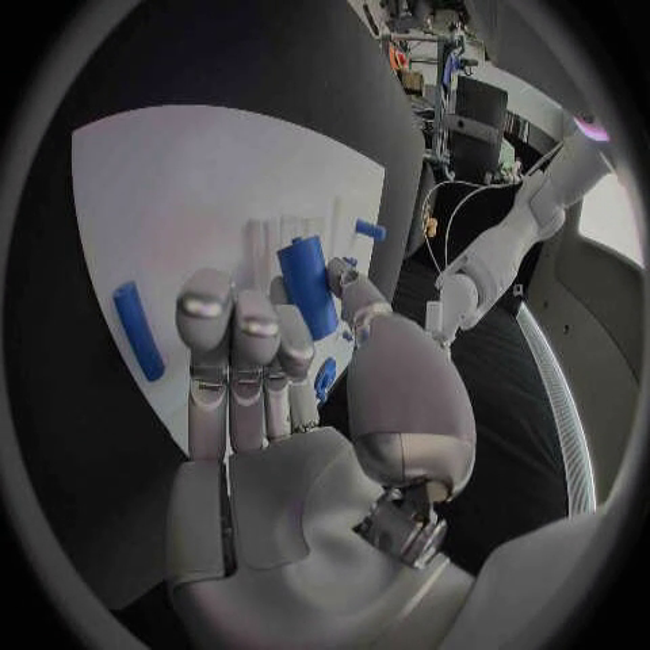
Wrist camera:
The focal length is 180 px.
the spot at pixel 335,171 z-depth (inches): 7.0
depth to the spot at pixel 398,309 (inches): 57.9
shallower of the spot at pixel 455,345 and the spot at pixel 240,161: spot at pixel 240,161
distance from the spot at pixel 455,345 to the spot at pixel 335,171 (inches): 59.9
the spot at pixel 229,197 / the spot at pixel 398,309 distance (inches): 61.2
